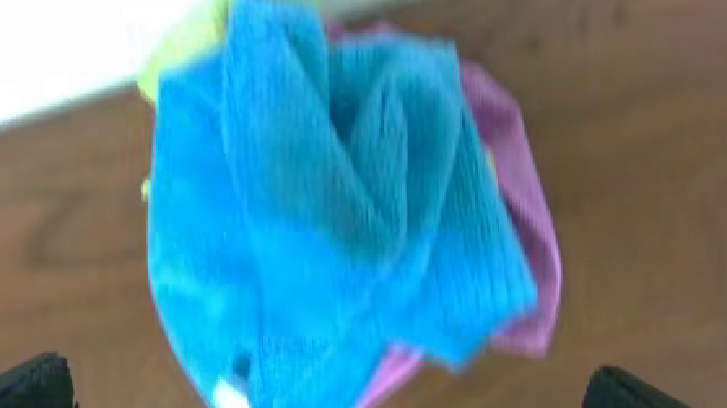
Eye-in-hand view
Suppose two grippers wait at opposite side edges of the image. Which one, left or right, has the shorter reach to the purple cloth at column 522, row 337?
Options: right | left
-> right
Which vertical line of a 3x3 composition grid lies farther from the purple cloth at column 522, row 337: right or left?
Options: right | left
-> left
